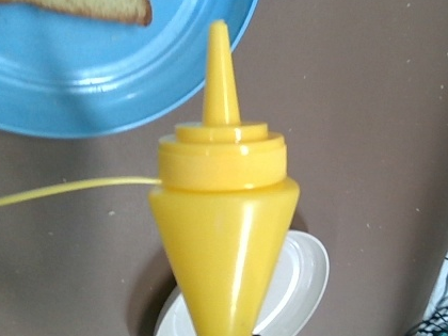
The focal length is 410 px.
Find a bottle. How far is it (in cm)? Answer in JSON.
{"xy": [224, 202], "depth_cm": 11.0}
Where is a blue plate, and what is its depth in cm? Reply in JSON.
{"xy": [20, 68], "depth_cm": 20.7}
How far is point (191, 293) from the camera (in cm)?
12.0
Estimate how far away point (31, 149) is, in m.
0.238
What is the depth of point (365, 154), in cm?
41.7
